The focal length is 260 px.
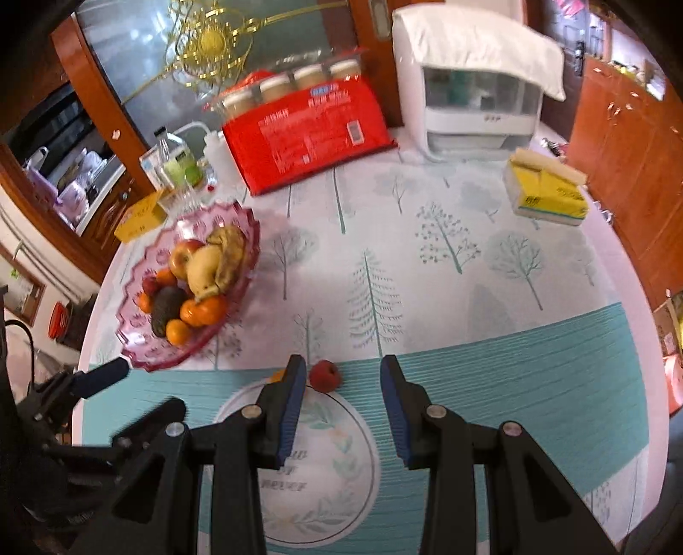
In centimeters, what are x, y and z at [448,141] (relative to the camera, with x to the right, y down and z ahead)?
(18.6, -26.8, 37.4)

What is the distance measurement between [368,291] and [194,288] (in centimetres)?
22.7

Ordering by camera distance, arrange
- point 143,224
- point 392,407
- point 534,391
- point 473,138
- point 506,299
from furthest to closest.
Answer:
point 143,224, point 473,138, point 506,299, point 534,391, point 392,407

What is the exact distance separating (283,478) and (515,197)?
0.490 meters

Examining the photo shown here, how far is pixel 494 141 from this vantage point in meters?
0.364

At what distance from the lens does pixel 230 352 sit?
1.010 feet

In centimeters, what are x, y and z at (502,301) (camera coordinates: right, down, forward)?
(19.2, 0.9, 27.1)

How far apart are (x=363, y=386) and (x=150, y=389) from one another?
1.055 feet

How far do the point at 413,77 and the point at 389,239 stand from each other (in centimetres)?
27.2

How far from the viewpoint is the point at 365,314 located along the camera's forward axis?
300 millimetres

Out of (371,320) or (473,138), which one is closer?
(371,320)

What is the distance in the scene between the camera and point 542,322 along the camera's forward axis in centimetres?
24.5

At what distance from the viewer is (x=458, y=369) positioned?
247mm

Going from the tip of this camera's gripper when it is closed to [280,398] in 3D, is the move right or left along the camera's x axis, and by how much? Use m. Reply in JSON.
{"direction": "left", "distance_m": 0.023}

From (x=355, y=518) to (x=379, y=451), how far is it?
3.13 inches

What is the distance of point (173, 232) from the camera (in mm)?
379

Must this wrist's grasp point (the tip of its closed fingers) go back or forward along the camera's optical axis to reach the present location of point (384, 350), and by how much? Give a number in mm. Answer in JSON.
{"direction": "forward", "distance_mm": 146}

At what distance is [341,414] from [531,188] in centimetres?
39.7

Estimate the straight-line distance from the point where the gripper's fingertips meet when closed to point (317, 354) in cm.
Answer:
16.3

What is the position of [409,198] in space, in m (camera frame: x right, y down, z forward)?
(0.105, -0.149, 0.380)

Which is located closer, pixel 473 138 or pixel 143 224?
pixel 473 138

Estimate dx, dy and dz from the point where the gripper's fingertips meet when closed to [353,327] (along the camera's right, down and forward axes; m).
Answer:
(0.011, 0.001, 0.166)

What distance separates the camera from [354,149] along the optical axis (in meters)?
0.424

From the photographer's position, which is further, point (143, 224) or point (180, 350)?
point (143, 224)

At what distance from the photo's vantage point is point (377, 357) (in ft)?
0.894

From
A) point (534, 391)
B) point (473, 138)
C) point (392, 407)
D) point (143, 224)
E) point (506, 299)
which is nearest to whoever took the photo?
point (392, 407)

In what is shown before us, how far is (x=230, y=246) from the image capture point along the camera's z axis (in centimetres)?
29.6
